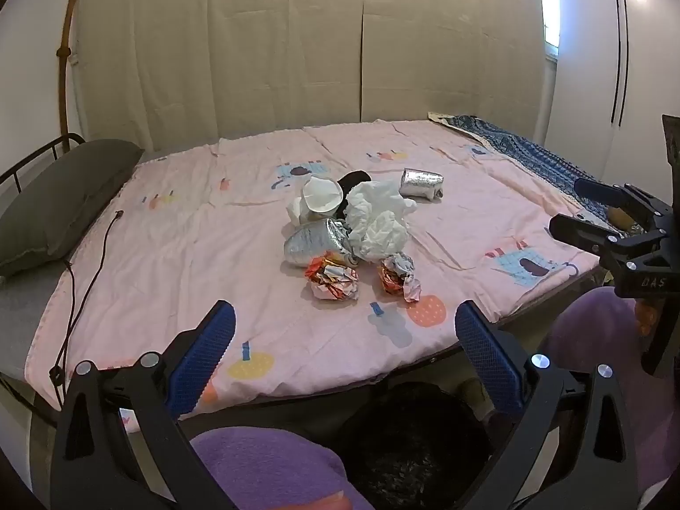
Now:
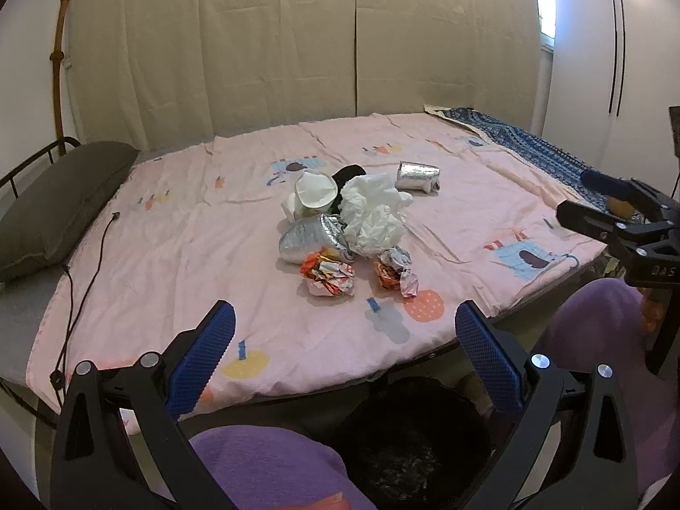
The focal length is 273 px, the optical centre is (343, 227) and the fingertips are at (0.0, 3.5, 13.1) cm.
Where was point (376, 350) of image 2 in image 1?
[379, 353]
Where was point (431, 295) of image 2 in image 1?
[433, 301]
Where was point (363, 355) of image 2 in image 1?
[366, 358]
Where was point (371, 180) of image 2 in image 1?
[376, 187]
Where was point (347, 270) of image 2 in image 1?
[352, 274]
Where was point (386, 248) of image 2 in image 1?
[390, 254]
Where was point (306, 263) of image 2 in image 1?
[311, 266]
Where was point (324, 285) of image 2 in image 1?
[328, 289]
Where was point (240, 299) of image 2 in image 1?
[245, 300]
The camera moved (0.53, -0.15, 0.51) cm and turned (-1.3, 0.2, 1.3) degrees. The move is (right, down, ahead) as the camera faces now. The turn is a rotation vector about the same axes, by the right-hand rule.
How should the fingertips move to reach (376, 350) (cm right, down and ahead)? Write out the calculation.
In image 1: (379, 353)
Lens distortion: small
Corrected for the turn = (379, 353) rotated by (1.3, -0.2, -1.3) degrees = (380, 345)
Disparity in y = 345 - 350 = -5 px, too small to triangulate
Depth by eye ≈ 22.7 cm
Right of the camera ≈ 3.0 cm
Down from the camera ≈ 11.1 cm
Offset = (right, down, depth) - fingertips = (3.0, 11.1, 22.7) - (0.0, 3.5, 13.1) = (3.0, 7.6, 9.6) cm
If I closed now, would that point be between the fingertips? no
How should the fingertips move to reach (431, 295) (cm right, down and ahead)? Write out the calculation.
In image 1: (433, 301)
Lens distortion: small
Corrected for the turn = (433, 301) rotated by (1.3, -0.2, -1.3) degrees = (433, 292)
Disparity in y = 292 - 295 = -3 px, too small to triangulate
Depth by eye ≈ 28.1 cm
Right of the camera ≈ 9.5 cm
Down from the camera ≈ 7.4 cm
Offset = (right, down, depth) - fingertips = (9.5, 7.4, 28.1) - (0.0, 3.5, 13.1) = (9.5, 3.9, 15.0) cm
If I closed now, would that point be between the fingertips? no
